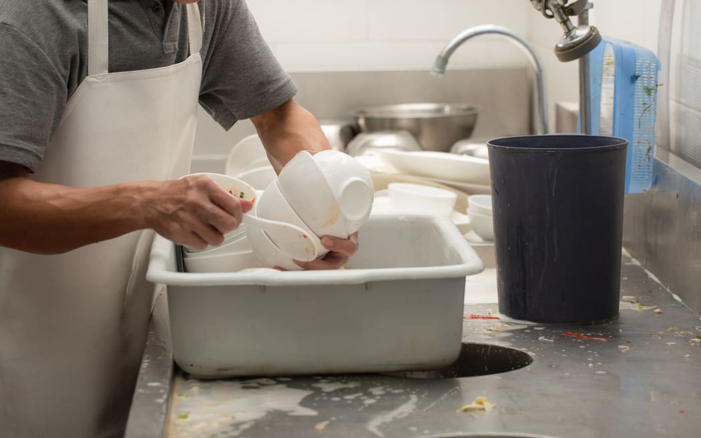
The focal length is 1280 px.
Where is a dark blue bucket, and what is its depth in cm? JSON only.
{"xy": [557, 226], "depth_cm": 177.2}
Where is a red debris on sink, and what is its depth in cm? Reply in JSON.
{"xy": [583, 336], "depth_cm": 177.8}
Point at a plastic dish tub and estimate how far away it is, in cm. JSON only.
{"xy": [326, 306], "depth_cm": 160.4}
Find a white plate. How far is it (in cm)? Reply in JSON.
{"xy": [440, 165], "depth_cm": 256.1}
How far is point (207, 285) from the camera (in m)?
1.572
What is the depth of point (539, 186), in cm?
176.9
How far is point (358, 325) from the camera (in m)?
1.616
